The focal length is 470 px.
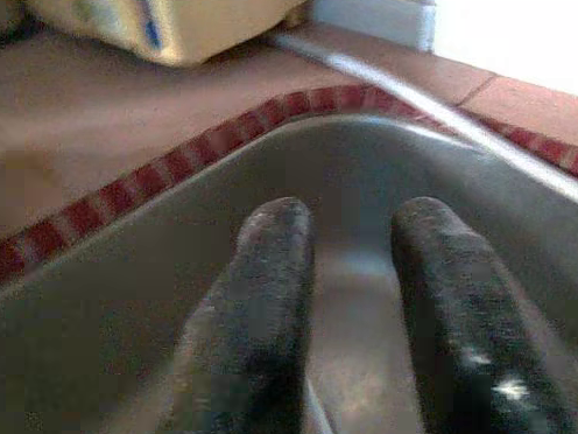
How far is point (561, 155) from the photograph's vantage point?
0.238m

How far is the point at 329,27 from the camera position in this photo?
0.386 meters

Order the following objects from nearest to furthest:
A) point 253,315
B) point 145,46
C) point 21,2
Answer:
1. point 253,315
2. point 145,46
3. point 21,2

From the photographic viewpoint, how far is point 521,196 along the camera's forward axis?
0.247m

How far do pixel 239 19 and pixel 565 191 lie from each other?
0.233 meters

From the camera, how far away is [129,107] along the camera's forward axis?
0.311 metres

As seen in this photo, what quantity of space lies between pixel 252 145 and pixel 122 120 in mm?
84

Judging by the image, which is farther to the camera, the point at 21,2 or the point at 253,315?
the point at 21,2

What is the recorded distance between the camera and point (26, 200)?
0.246 metres

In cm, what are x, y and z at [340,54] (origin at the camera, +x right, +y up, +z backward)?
(3.7, 11.8, -33.2)

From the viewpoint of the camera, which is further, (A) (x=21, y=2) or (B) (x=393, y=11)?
(A) (x=21, y=2)

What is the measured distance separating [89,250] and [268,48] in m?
0.209

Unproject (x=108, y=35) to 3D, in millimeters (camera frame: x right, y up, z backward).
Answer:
(-127, 129, -334)

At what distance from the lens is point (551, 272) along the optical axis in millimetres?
258

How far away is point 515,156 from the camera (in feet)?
0.791

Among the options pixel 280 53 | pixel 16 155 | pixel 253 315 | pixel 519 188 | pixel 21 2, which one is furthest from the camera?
pixel 21 2

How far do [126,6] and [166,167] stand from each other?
0.380ft

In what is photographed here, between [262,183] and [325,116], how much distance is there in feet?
0.201

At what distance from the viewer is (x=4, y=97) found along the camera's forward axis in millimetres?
337

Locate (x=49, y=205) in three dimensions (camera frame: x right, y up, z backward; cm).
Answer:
(-12.0, 0.6, -24.2)

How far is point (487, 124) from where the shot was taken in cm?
26.3

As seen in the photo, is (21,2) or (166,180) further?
(21,2)

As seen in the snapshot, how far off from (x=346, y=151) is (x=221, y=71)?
112 mm
